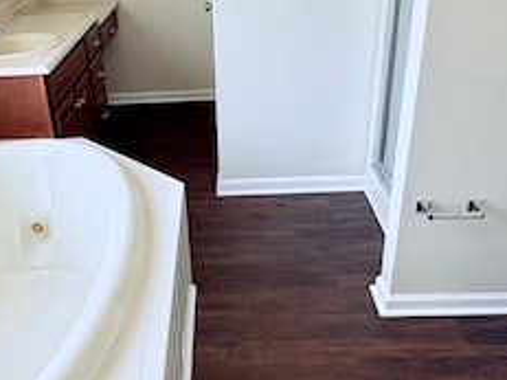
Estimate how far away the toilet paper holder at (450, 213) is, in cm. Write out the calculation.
Edges: (415, 211), (485, 209)
Physical size: about 22.2 cm
Size in the image = sqrt((485 - 415)^2 + (211 - 209)^2) = 70 px
Focal length: about 570 px
Depth = focal length * physical size / size in the image = 570 * 22.2 / 70 = 180.8 cm
